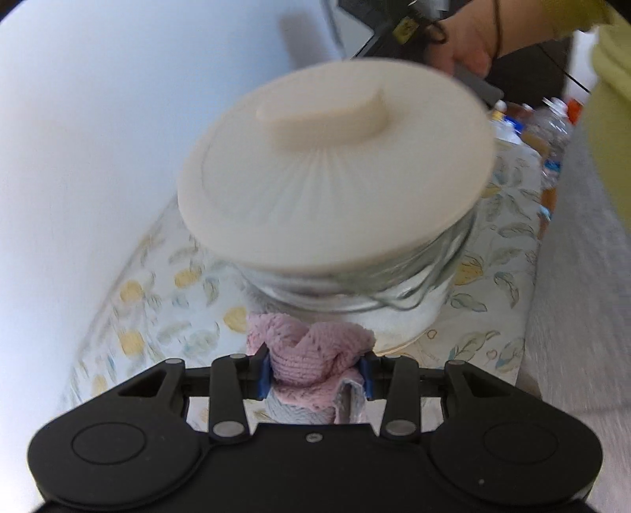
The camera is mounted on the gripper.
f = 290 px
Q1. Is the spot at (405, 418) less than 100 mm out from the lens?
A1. Yes.

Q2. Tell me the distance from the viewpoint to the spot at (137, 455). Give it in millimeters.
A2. 44

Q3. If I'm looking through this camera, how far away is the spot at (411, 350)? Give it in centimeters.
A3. 23.0

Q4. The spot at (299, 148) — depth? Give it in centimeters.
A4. 11.0

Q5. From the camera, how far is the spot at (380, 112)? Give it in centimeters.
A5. 10.5

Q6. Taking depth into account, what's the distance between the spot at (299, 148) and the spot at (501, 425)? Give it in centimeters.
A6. 11.4

